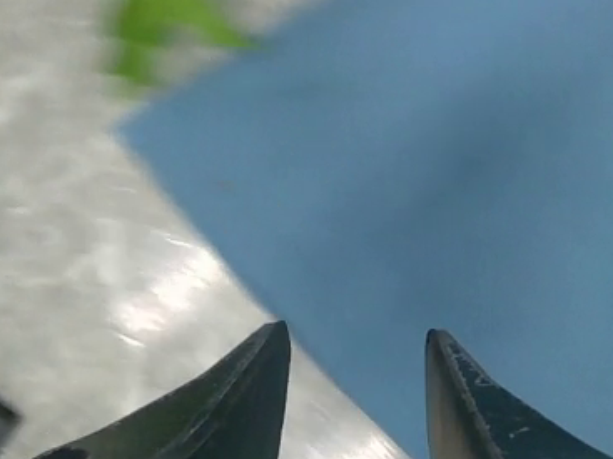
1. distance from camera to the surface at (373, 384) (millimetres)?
Its depth is about 278 mm.
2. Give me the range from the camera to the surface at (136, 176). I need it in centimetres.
It's 28.1 cm away.
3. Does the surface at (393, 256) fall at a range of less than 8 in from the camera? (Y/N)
N.
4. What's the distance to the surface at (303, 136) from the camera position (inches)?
Roughly 10.8 in from the viewpoint.
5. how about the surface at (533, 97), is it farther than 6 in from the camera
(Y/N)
Y.
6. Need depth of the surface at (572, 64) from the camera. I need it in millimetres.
It's about 267 mm away.
